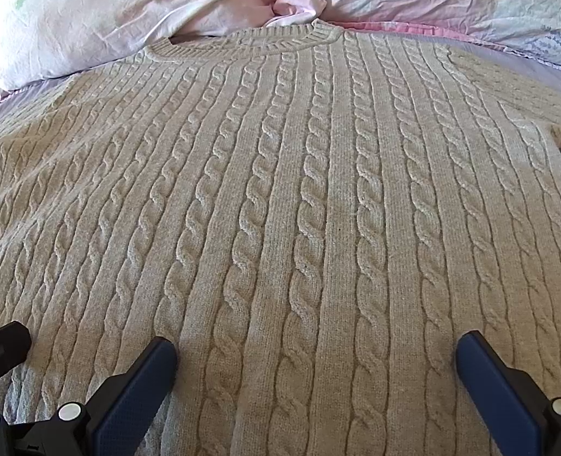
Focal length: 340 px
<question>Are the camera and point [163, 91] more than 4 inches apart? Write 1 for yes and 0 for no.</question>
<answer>1</answer>
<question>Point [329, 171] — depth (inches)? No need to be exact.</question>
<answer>6 inches.</answer>
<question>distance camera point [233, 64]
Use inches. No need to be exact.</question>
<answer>10 inches.</answer>
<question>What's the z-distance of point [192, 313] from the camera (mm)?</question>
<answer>120 millimeters.</answer>
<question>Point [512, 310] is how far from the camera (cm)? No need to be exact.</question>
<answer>11 centimeters.</answer>
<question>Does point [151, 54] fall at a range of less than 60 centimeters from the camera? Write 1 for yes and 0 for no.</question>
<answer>1</answer>
